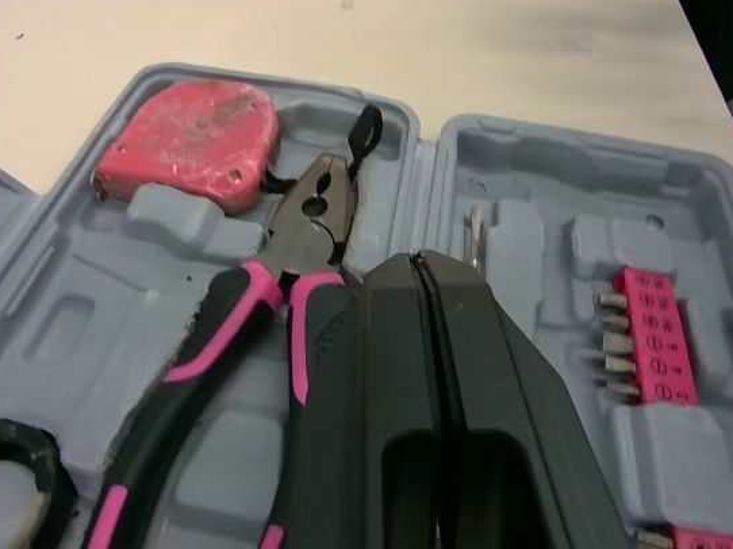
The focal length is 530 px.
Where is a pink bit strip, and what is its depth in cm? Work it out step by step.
Position in the image: (263, 288)
Edges: (198, 375), (268, 274)
Span in pixels = √((268 − 198)² + (375 − 274)²) = 123 px
Real span ≈ 3.5 cm
Distance = focal length × real span / span in pixels = 530 × 3.5 / 123 = 15.1 cm
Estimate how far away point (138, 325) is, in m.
0.157
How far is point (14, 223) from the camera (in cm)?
16.6
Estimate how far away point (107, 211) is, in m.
0.186
